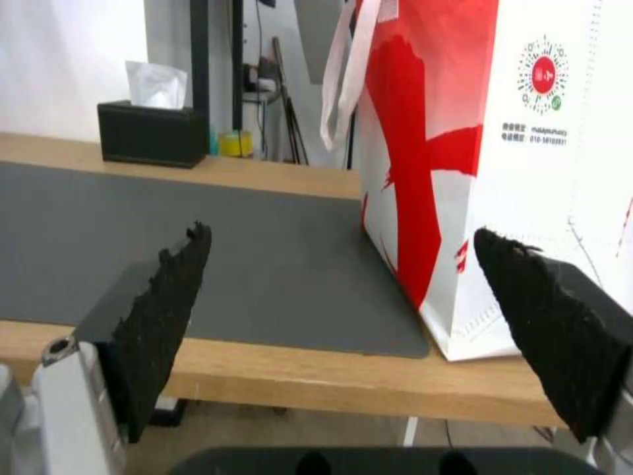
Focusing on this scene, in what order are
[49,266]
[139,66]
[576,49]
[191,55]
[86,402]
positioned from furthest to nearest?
[191,55] → [139,66] → [49,266] → [576,49] → [86,402]

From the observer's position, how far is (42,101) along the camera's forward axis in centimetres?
83.0

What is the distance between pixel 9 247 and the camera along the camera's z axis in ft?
1.284

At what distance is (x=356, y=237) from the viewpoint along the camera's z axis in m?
0.509

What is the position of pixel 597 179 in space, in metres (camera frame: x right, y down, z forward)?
(0.242, -0.038, 0.266)

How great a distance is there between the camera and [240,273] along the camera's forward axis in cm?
39.2

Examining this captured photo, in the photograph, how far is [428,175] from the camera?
287 mm

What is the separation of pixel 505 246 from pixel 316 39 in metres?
1.959

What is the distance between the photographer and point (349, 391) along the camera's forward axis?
270mm

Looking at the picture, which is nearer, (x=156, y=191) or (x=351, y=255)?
(x=351, y=255)

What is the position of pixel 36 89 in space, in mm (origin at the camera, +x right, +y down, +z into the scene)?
(-729, -294, 822)

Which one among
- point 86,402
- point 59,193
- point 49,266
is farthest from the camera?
point 59,193

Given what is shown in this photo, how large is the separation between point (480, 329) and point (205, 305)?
10.71 inches

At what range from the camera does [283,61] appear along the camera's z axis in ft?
8.871

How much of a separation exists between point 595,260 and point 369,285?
0.720ft

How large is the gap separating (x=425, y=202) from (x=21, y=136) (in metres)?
1.032

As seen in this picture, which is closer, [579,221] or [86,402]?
[86,402]

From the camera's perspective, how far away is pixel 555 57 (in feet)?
0.813

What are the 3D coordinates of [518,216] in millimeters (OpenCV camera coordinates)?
(173, -15, 267)

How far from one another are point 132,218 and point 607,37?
0.578 metres

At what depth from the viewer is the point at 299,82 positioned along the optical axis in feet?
9.035

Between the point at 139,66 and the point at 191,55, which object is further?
the point at 191,55

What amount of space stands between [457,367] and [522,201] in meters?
0.125
